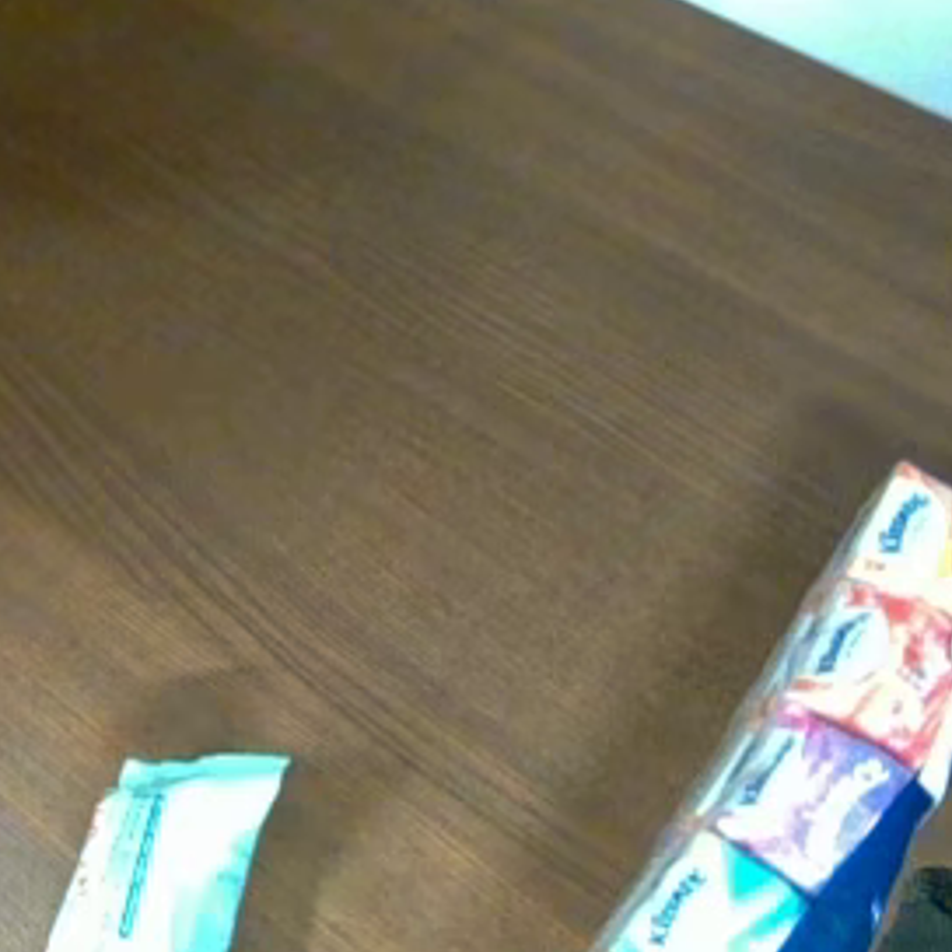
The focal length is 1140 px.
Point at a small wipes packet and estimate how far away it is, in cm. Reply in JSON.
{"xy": [155, 897], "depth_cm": 39.0}
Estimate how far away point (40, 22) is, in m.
0.625
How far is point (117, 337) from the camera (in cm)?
53.7
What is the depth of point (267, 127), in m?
0.583
